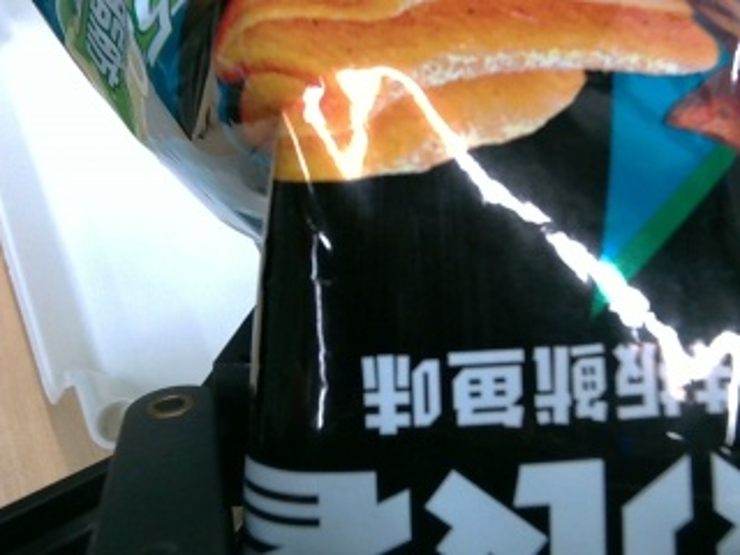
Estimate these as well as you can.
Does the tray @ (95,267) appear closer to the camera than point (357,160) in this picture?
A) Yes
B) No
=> B)
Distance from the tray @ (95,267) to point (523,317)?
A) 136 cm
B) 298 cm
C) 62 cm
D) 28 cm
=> D)
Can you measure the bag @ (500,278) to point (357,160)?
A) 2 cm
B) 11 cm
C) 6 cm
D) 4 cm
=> A)
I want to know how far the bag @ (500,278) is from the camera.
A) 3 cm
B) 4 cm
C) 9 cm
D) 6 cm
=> D)
